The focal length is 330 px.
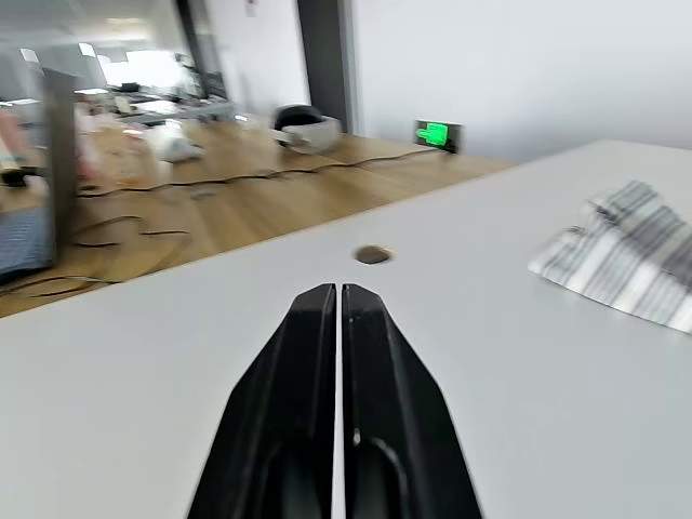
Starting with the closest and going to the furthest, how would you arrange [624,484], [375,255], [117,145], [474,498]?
[474,498] → [624,484] → [375,255] → [117,145]

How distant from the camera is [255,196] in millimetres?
691

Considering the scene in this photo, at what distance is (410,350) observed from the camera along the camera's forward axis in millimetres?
68

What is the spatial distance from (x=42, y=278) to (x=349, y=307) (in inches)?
21.74

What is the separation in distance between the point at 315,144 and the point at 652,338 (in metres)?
0.842

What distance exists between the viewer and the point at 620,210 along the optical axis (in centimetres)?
33.5

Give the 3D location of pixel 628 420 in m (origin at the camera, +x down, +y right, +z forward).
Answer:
(0.091, 0.180, 0.209)

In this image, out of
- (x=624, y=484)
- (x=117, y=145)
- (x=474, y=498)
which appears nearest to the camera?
(x=474, y=498)

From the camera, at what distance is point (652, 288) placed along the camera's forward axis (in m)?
0.282

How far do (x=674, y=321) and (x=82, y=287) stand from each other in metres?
0.628

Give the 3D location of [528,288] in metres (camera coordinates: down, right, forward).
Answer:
(0.010, 0.182, 0.333)

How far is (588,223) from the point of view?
33.6 centimetres

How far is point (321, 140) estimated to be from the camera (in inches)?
35.91

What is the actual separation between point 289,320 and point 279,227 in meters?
0.492

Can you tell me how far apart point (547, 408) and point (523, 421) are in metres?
0.021

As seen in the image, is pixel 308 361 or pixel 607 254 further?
pixel 607 254

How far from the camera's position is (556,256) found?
1.139 ft

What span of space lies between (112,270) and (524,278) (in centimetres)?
52.1

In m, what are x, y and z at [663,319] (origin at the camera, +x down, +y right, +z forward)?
(0.035, 0.267, 0.277)

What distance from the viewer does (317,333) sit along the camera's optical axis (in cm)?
6.9

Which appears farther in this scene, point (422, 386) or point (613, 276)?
point (613, 276)

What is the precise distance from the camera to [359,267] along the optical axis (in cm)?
40.0

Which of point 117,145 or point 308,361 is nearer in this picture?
point 308,361
